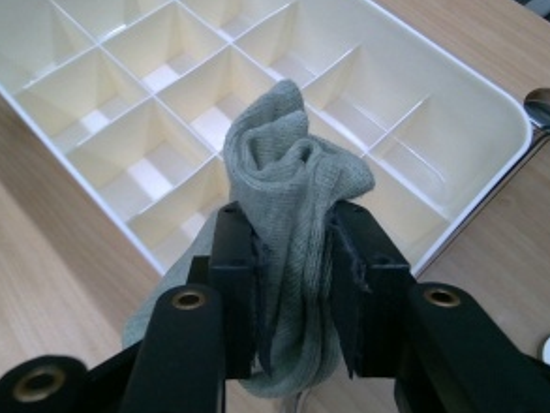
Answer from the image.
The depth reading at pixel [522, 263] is 266 millimeters.
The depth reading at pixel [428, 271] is 259 millimeters.
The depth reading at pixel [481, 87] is 230 millimeters.
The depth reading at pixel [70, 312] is 234 millimeters.
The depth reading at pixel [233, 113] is 295 millimeters.
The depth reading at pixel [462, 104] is 244 millimeters.
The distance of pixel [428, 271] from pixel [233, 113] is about 170 millimeters.
